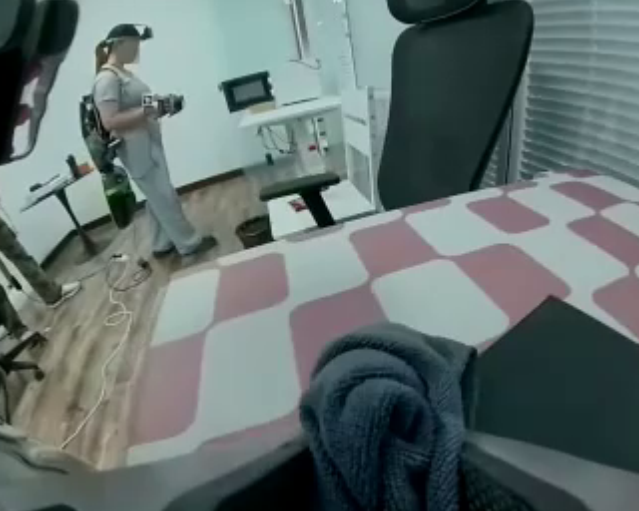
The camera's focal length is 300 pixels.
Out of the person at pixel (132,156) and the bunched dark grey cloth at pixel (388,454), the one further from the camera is the person.
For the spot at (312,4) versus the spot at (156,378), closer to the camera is the spot at (156,378).
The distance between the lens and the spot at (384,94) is ninety-one centimetres.
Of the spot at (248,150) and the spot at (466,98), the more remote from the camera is the spot at (248,150).
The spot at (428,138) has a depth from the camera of sixty centimetres.
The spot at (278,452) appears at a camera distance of eight centimetres.
